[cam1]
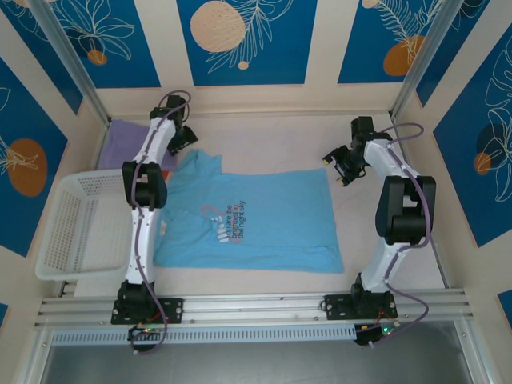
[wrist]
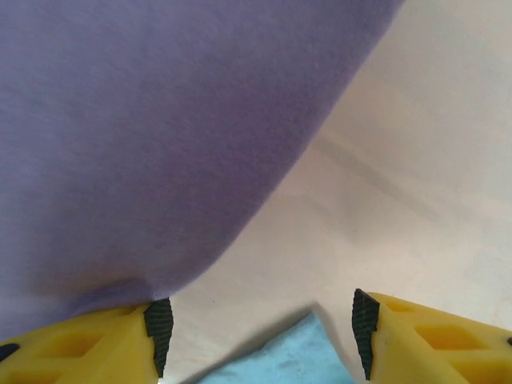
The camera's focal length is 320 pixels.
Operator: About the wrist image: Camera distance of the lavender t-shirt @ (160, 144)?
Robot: It's 3.3 inches away.
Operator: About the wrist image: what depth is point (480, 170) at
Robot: Depth: 4.5 inches.
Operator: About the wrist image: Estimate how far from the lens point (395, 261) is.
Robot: That's 4.5 inches.
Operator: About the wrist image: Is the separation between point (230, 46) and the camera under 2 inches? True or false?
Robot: false
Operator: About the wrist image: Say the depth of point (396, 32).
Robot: It's 3.9 inches away.
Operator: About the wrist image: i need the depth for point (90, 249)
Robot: 3.3 inches from the camera.
